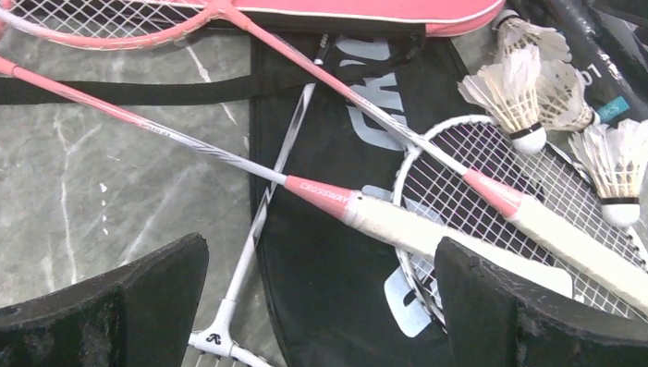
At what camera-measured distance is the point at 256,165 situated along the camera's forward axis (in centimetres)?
26.3

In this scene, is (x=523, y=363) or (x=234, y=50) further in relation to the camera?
(x=234, y=50)

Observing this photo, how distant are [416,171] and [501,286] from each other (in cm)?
22.2

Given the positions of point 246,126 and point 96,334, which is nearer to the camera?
point 96,334

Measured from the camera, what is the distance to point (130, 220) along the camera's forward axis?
0.262m

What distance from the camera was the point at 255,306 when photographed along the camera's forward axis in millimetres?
253

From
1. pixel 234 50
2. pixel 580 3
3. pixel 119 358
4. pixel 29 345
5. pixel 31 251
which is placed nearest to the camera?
pixel 29 345

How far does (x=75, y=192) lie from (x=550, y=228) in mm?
328

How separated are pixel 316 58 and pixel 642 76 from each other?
29.4 cm

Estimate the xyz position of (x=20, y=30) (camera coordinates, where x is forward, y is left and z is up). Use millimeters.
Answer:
(270, 200, 101)

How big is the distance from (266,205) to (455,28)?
215 mm

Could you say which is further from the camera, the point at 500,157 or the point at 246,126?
the point at 500,157

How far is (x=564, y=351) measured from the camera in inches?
2.46

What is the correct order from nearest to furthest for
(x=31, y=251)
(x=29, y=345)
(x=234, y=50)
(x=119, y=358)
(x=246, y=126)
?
(x=29, y=345) < (x=119, y=358) < (x=31, y=251) < (x=246, y=126) < (x=234, y=50)

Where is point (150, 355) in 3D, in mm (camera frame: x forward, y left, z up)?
(104, 46, -45)

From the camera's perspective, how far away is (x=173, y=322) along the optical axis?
0.391ft

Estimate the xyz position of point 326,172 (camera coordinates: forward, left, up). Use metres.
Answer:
(0.301, -0.002, 0.008)

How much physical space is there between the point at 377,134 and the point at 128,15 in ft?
0.689

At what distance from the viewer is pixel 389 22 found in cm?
31.5

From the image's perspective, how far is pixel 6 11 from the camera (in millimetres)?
267

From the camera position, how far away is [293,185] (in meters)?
0.261

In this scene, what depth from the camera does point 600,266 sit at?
0.284m

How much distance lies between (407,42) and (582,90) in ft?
0.528
